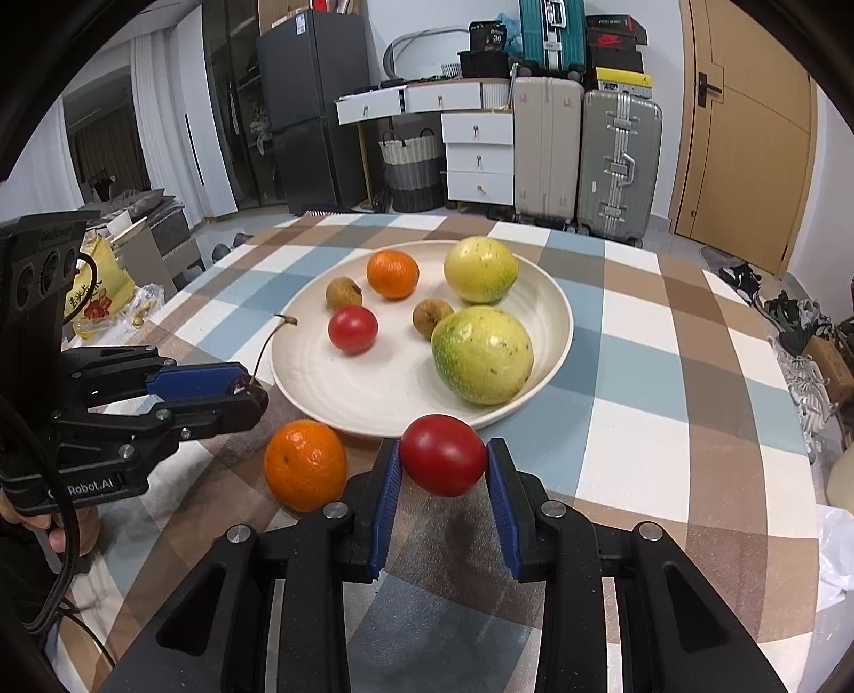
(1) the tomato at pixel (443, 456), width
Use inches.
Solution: Maybe 1.2 inches.
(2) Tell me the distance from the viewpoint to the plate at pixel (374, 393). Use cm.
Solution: Somewhere near 20.7 centimeters.
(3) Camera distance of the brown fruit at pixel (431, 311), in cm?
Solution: Roughly 21.9 centimeters.
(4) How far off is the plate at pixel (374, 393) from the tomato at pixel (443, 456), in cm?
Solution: About 11.0 centimeters.
